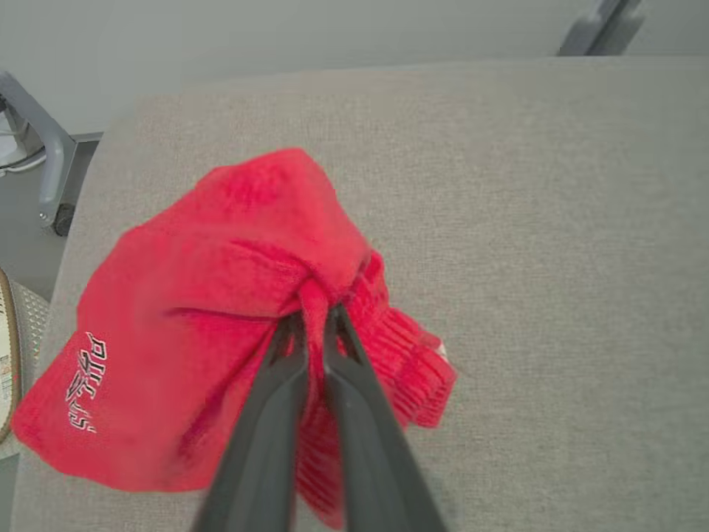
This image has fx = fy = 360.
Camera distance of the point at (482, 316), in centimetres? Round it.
24 cm or so.
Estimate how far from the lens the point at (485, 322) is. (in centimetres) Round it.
Its depth is about 23 cm.
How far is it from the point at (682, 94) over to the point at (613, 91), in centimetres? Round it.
About 6 cm, straight-line.
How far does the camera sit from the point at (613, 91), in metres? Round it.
Roughly 0.33 m from the viewpoint.
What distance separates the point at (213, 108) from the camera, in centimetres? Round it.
34 cm, roughly.
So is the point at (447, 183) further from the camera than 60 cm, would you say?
No
